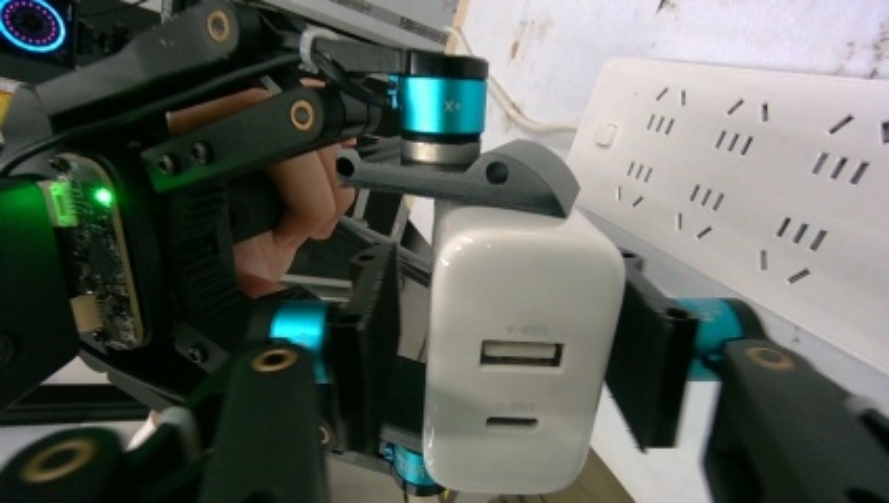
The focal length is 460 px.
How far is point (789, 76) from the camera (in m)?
0.177
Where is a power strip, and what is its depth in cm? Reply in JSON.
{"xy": [730, 158], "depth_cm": 19.3}
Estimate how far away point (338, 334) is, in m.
0.084
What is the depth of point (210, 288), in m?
0.101
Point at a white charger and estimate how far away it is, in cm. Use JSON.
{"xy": [529, 267], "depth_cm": 5.1}
